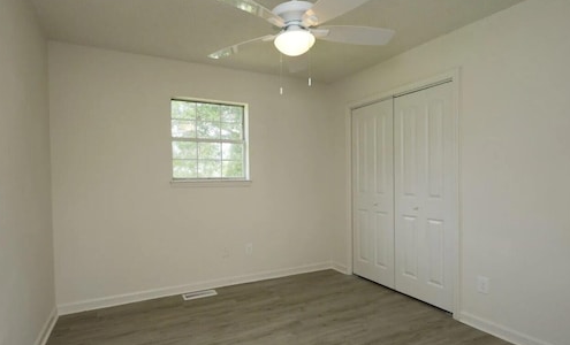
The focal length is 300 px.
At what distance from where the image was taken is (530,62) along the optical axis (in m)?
2.38

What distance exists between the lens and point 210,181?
339 cm

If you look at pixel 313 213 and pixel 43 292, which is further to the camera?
pixel 313 213

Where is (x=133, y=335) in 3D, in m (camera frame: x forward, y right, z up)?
(2.37, -1.24, -1.31)

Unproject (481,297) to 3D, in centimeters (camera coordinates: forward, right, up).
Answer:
(273, 159, -101)

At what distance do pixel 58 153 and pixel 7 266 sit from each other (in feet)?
4.72

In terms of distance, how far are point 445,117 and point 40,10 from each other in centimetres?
351

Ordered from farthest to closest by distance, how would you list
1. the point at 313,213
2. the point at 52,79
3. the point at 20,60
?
the point at 313,213, the point at 52,79, the point at 20,60

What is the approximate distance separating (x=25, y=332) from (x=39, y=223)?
76cm

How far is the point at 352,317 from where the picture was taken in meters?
2.83

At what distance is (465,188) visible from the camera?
280 centimetres

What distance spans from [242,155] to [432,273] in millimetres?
2336

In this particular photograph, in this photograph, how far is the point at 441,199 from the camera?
302 centimetres

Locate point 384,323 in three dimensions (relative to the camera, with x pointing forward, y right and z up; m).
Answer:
(2.75, 0.82, -1.28)

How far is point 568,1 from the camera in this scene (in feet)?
7.15

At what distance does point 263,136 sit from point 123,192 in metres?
1.72

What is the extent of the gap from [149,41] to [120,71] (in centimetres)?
49

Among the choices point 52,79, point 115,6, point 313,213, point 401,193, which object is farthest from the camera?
point 313,213

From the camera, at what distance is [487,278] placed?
8.82 ft

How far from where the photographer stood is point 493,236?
2638 millimetres

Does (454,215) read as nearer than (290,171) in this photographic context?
Yes

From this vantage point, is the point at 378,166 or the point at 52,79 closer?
the point at 52,79

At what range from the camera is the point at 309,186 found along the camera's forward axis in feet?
13.5
